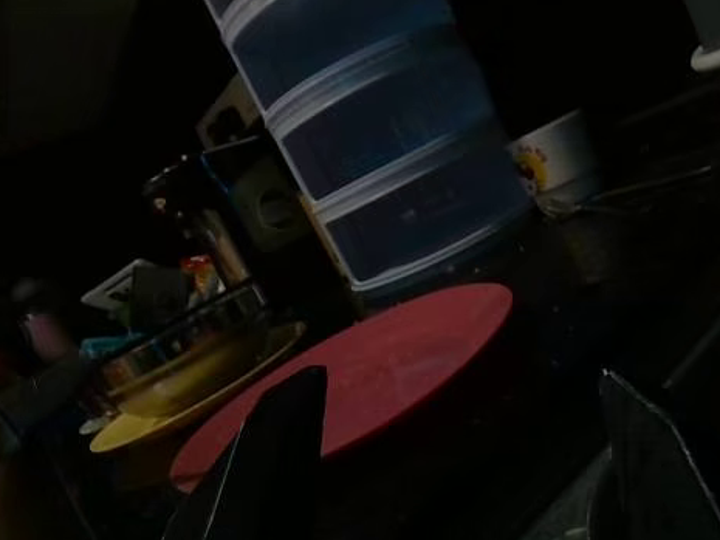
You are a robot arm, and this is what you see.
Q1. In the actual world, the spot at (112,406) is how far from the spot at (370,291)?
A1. 0.272 m

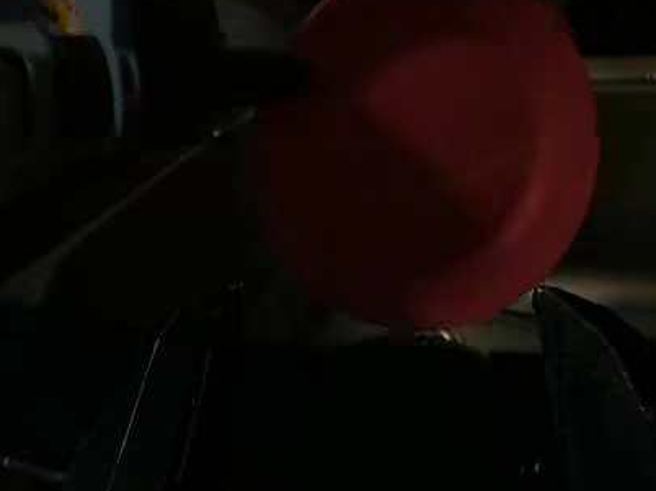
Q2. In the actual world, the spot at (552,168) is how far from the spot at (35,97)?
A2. 0.277 m

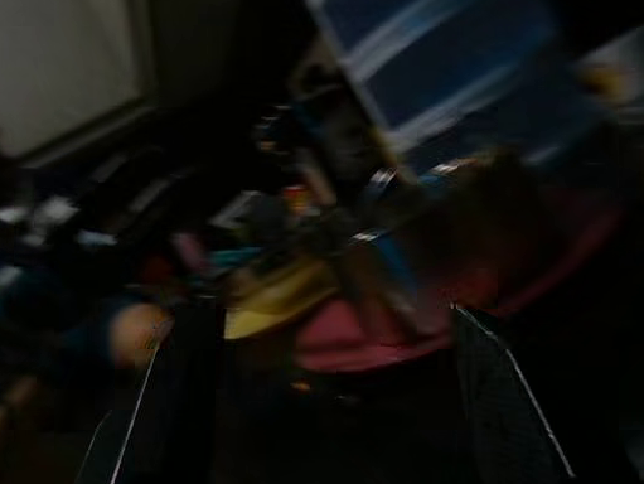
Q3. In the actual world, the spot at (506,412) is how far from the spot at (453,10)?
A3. 0.563 m

